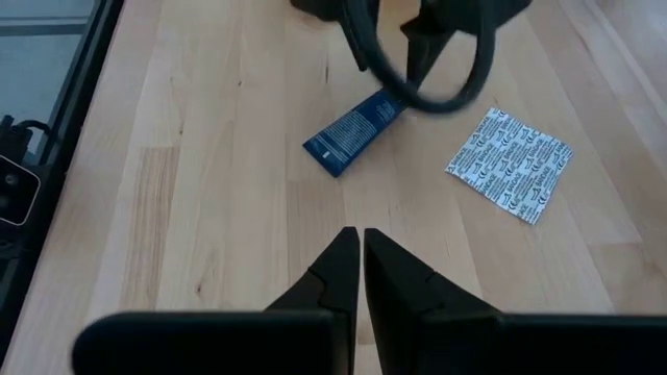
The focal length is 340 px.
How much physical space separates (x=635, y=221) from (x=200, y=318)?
35.4cm

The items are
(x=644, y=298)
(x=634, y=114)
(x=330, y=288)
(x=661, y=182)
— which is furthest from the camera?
(x=634, y=114)

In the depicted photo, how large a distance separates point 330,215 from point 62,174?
0.771 ft

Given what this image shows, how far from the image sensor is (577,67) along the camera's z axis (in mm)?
355

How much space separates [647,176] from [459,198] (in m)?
0.172

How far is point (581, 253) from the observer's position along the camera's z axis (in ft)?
0.855

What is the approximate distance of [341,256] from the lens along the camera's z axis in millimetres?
81

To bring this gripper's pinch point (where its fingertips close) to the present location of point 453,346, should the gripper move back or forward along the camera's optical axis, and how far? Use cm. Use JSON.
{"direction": "back", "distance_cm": 6.1}

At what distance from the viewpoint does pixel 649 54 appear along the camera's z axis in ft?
1.196

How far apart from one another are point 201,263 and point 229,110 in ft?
0.478

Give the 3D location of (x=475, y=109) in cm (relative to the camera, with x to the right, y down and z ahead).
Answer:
(13.8, -7.4, 32.5)

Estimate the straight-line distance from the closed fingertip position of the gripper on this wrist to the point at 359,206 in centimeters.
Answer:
16.8

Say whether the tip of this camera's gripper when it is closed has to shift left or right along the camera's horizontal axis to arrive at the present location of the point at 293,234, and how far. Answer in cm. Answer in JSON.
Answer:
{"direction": "left", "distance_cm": 4.1}

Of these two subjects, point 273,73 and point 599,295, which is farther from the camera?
point 273,73

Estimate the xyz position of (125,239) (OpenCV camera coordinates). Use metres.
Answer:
(-0.161, 0.041, 0.262)

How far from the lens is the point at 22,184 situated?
25.2 centimetres

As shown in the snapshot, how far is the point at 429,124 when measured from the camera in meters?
0.316

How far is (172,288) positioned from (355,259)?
0.212m

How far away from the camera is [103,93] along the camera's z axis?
0.331m

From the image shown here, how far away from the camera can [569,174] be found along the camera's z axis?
29.4 centimetres

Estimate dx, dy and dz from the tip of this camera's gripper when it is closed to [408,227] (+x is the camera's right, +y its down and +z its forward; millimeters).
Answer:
(50, 14, 160)

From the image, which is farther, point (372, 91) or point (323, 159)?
point (372, 91)

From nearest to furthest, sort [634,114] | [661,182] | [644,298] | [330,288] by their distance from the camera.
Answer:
[330,288], [644,298], [661,182], [634,114]

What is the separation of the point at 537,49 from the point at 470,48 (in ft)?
0.241

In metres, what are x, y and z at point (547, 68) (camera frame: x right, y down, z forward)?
(0.227, -0.125, 0.353)

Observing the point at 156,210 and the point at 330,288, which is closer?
the point at 330,288

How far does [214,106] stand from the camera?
0.323 meters
